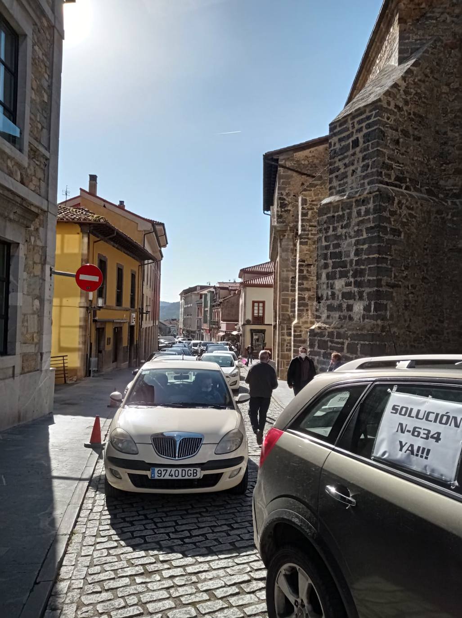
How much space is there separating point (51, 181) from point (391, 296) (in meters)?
6.97

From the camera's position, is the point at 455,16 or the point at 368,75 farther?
the point at 368,75

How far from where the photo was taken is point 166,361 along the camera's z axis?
6.50 m

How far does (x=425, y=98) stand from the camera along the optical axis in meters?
8.62

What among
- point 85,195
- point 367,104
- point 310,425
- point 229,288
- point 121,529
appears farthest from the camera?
point 229,288

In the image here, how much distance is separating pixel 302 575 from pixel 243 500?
108 inches

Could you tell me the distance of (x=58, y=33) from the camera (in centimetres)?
927

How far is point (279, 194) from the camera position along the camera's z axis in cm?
1934

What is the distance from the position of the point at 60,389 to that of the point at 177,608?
1251 centimetres

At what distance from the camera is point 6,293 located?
7.75m

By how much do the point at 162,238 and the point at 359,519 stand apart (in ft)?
130

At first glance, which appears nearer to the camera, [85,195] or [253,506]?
[253,506]

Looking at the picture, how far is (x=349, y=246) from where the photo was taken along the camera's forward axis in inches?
326

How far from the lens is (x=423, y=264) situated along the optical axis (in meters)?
8.34

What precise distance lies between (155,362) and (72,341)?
11861 mm

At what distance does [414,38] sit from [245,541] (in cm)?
990

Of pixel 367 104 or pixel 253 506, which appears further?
pixel 367 104

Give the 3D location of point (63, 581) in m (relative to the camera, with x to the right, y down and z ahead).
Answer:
(-1.20, 1.96, 3.23)

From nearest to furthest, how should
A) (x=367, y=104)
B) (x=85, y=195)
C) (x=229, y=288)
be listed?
(x=367, y=104) → (x=85, y=195) → (x=229, y=288)

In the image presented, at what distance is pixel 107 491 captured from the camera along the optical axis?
15.7 ft

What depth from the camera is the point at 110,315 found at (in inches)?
828

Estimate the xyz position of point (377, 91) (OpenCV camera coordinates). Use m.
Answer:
(2.71, -4.02, 8.34)

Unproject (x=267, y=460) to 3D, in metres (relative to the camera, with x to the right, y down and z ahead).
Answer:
(0.23, 0.95, 2.83)
